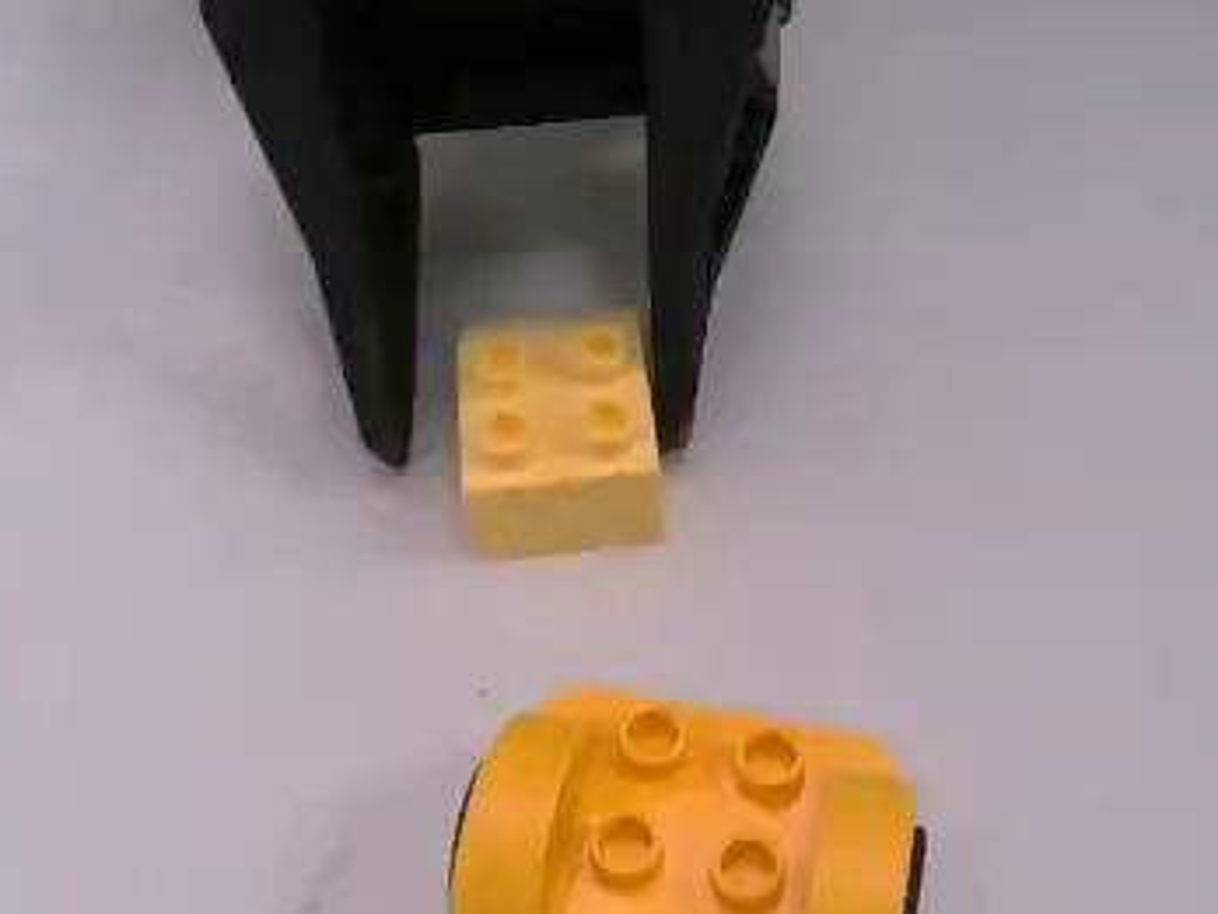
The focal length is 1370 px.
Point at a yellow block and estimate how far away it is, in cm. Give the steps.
Pixel: (554, 397)
Edges: (544, 323), (569, 549)
Span in pixels = sqrt((569 - 544)^2 + (549 - 323)^2) = 227 px
True span: about 4.0 cm
Distance from the camera = focal length * true span / span in pixels = 1370 * 4.0 / 227 = 24.1 cm
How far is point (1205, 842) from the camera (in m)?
0.20
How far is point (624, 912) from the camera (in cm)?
17.3
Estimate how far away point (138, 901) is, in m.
0.20
